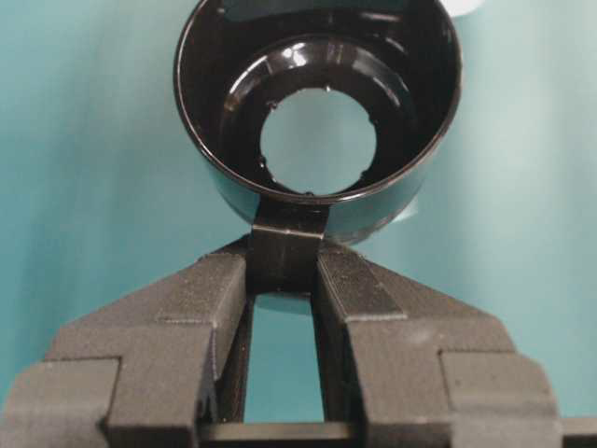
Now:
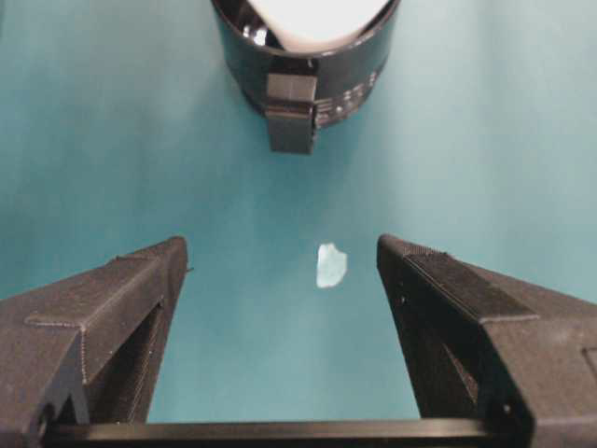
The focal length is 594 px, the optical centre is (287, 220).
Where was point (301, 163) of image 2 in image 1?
hidden
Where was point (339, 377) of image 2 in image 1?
out of view
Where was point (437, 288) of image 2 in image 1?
on the gripper
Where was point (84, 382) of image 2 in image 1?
on the gripper
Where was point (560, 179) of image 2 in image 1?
out of view
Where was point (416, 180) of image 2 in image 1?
hidden
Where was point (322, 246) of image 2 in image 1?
hidden
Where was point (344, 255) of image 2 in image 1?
hidden
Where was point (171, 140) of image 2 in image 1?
hidden
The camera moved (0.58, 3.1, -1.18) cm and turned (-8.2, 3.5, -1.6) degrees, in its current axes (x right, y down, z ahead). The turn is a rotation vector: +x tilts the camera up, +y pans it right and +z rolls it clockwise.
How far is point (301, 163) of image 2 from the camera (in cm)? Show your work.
Match in image 1: hidden, so can't triangulate
Depth ~ 25.6 cm
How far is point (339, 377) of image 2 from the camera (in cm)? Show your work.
Match in image 1: out of view, so can't triangulate
Depth ~ 23.2 cm
